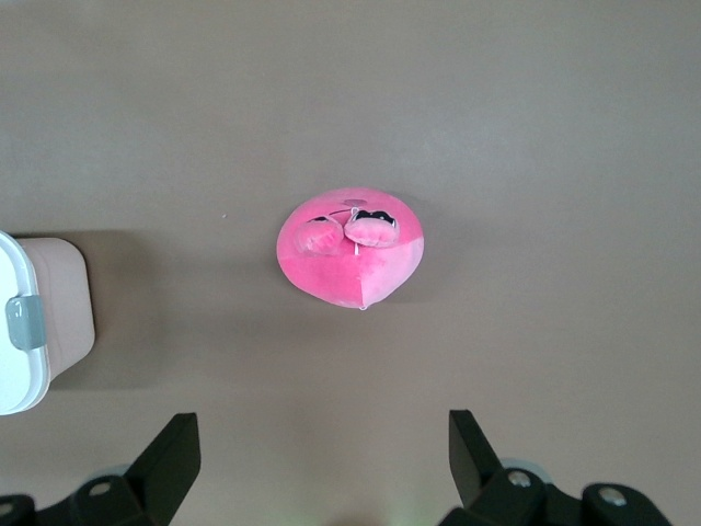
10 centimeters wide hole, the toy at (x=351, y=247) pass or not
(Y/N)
N
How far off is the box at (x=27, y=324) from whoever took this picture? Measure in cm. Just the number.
51.0
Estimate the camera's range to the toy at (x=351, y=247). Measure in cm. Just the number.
46.5
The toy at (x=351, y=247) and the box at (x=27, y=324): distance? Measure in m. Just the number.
0.407
